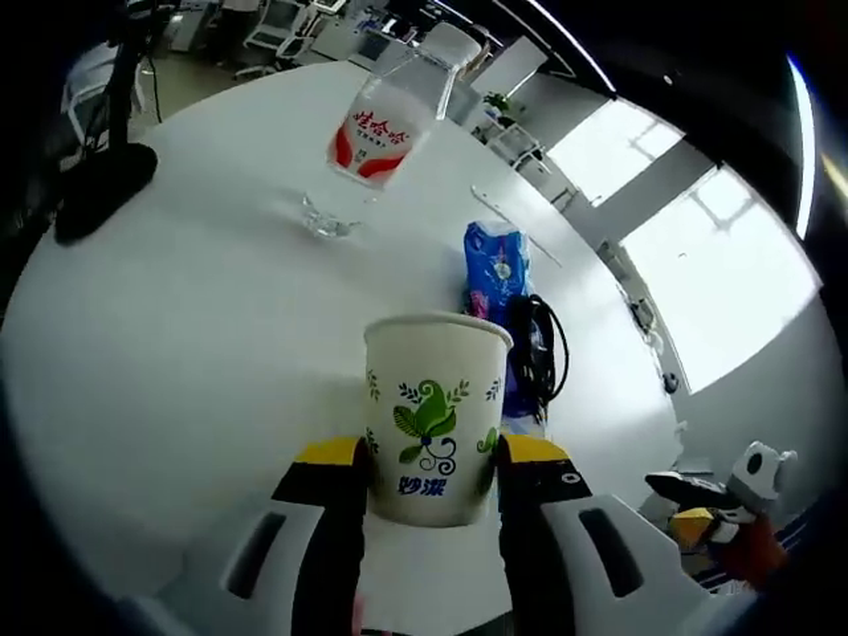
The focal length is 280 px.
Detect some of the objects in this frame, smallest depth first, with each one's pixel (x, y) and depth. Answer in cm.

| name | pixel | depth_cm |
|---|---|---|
| clear plastic bottle | [395, 113] | 12.7 |
| black coiled cable | [530, 321] | 23.4 |
| blue tissue pack | [496, 253] | 29.2 |
| green potted plant | [498, 104] | 272.8 |
| white office chair | [513, 143] | 277.0 |

